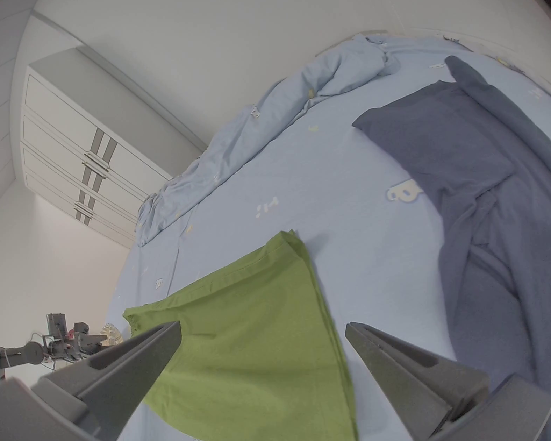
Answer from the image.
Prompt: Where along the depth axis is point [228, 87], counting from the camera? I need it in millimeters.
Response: Approximately 1175 mm.

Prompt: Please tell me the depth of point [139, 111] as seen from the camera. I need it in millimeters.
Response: Approximately 1065 mm.

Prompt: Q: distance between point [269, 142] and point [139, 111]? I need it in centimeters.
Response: Approximately 133.5 cm.

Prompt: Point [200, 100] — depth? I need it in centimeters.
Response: Approximately 122.0 cm.

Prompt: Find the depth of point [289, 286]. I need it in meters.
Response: Approximately 0.209 m.

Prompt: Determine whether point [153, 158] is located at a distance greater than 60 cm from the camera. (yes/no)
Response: Yes.

